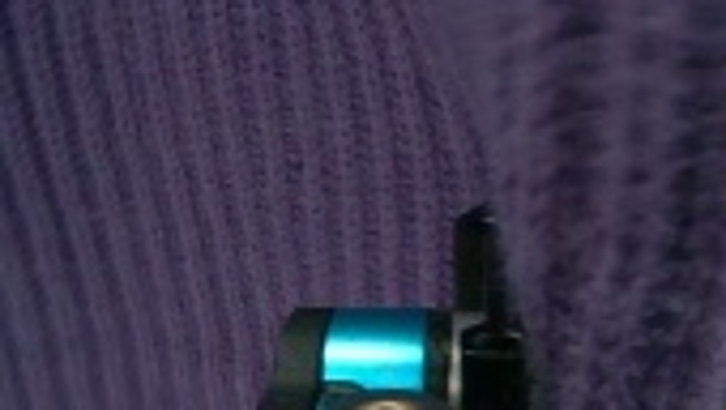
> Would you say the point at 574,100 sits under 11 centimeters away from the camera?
yes
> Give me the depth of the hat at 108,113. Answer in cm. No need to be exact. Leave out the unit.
13
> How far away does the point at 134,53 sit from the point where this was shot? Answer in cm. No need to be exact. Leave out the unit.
14
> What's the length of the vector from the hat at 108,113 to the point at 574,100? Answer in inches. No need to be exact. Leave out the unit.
3
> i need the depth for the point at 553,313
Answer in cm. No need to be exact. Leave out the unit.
8
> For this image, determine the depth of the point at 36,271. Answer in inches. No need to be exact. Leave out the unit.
6
